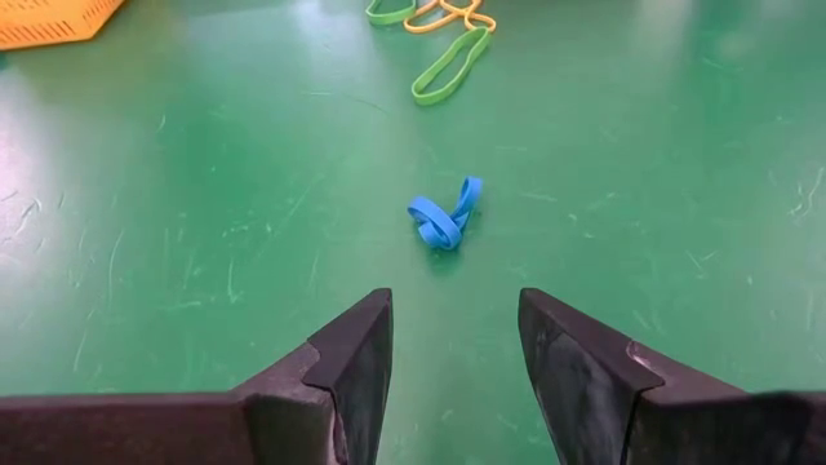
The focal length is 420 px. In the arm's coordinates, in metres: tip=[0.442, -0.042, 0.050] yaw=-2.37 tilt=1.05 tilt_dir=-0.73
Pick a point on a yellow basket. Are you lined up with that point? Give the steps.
Yellow basket: at (39, 21)
Going straight down, the gripper lands at: (461, 382)
Offset right in the picture ~ -0.323 m
Offset up in the picture ~ 0.295 m
Picture right, in the arm's axes = (cos(yaw), sin(yaw)) = (cos(-2.37), sin(-2.37)) = (-0.717, -0.697)
Picture up, in the arm's axes = (-sin(yaw), cos(yaw)) = (0.697, -0.717)
Move = offset right * picture right + offset up * picture up = -0.323 * (-0.717, -0.697) + 0.295 * (0.697, -0.717) = (0.437, 0.014) m
Goal = tip + move = (0.442, -0.042) + (0.437, 0.014) = (0.879, -0.028) m
Distance to move = sqrt(0.437**2 + 0.014**2) = 0.437 m
Lined up (within 0.02 m)? 0.437 >= 0.02, so no
